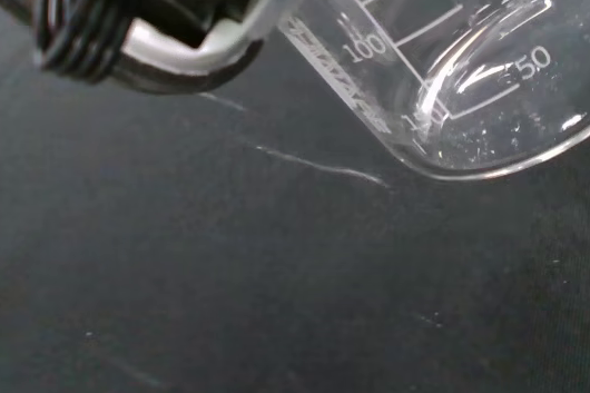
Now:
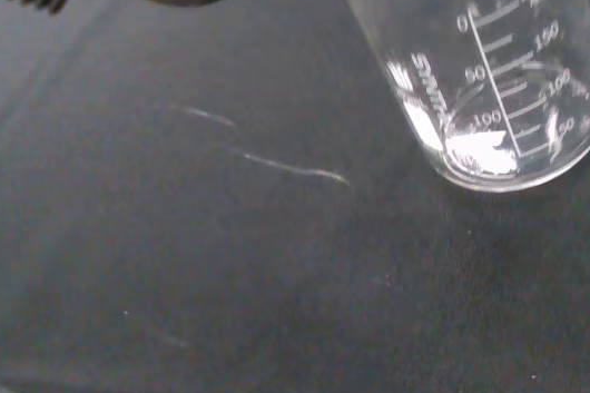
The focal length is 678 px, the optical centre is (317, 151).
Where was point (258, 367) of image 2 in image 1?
out of view
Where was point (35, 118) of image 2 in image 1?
[16, 101]
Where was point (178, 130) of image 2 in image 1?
[177, 117]
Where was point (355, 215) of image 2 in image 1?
[396, 225]
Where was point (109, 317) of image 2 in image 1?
[66, 340]
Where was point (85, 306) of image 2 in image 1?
[38, 323]
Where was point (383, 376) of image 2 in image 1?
out of view
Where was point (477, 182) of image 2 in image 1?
moved
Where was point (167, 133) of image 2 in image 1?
[164, 119]
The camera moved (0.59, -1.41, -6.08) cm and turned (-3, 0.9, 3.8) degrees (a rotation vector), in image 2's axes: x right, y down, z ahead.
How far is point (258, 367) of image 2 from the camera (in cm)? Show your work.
Match in image 1: out of view, so can't triangulate
Estimated depth ~ 22.9 cm
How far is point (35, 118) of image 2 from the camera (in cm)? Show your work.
Match in image 1: (16, 101)
Lens distortion: small
Without the rotation = (16, 101) rotated by (3, -0.9, -3.8) degrees = (-2, 85)
Disparity in x = -2 - 35 = -37 px
Pixels from centre = -2 - 317 = -319 px
Depth = (focal length * move right - pixels from centre * move ahead) / disparity = (678 * 0.59 - (-319) * (-6.08)) / (-37) = (400.02 - 1939.52) / (-37) = -1539.5 / (-37) = 41.6 cm
